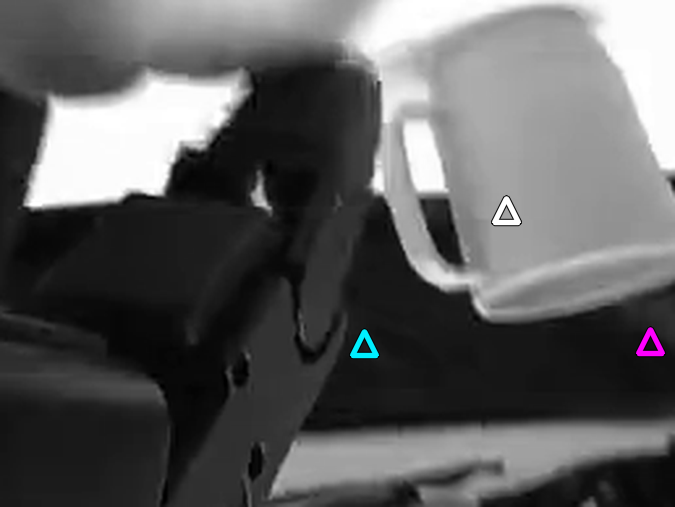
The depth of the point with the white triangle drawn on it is 35.7 centimeters.
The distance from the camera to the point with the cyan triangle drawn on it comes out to 83.6 centimeters.
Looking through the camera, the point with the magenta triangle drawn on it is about 97.4 centimeters away.
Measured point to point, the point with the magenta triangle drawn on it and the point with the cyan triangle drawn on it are 28.9 centimeters apart.
